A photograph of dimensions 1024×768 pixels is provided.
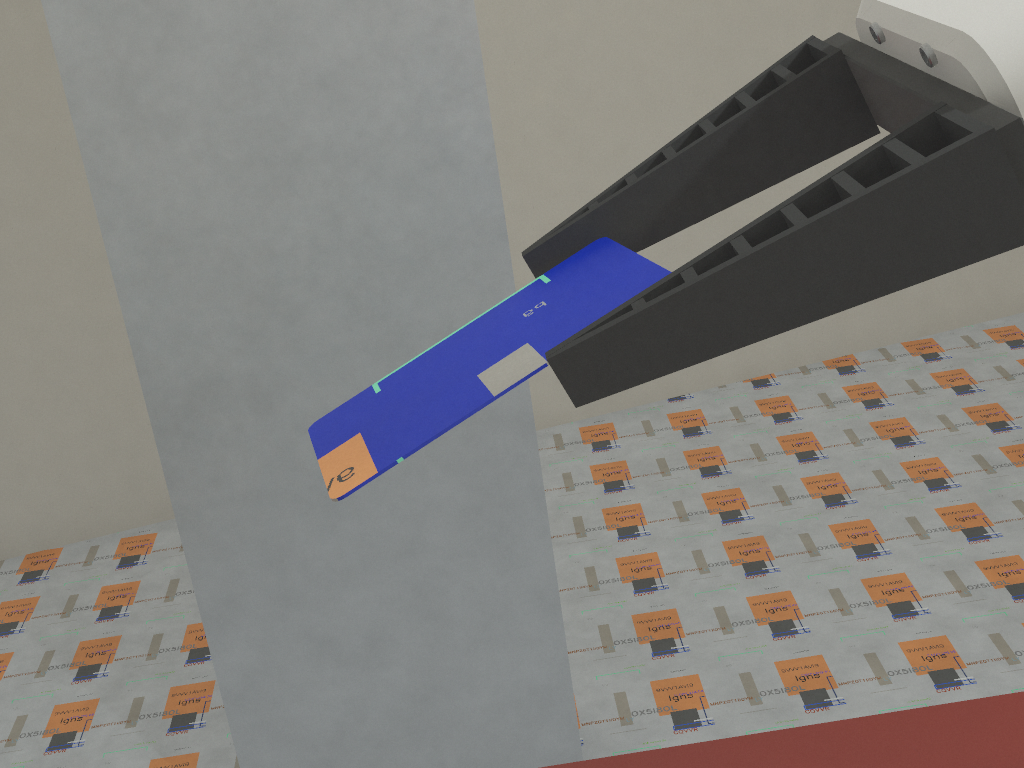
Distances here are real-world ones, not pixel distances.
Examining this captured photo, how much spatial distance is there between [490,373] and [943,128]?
105mm

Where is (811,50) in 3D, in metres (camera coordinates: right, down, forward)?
(0.075, -0.083, 0.351)

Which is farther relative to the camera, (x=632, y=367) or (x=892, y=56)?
(x=892, y=56)

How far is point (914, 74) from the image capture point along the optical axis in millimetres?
293

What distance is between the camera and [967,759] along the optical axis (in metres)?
0.58

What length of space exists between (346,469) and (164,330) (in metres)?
1.36

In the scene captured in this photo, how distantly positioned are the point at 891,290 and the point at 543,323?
0.272 feet

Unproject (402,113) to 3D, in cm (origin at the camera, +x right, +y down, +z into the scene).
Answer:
(-12.0, -29.6, 153.4)

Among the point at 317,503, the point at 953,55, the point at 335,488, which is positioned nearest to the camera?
the point at 953,55

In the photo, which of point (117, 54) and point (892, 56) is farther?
point (117, 54)

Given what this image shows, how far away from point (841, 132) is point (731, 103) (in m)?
0.03

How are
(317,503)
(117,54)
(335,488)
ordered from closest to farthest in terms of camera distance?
(335,488), (117,54), (317,503)

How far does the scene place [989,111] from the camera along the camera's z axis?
0.833ft

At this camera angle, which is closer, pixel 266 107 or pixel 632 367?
pixel 632 367

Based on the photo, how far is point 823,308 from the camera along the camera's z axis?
26.2 centimetres

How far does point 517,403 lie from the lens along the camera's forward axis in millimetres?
1673

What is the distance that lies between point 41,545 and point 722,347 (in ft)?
8.96

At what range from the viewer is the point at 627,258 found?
31.9 cm

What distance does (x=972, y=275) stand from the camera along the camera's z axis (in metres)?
3.17

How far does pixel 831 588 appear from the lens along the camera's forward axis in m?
2.28

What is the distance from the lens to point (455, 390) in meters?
0.30

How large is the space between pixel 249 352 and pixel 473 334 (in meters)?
1.33

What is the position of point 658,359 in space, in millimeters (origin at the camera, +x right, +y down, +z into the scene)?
(28, -5, 272)
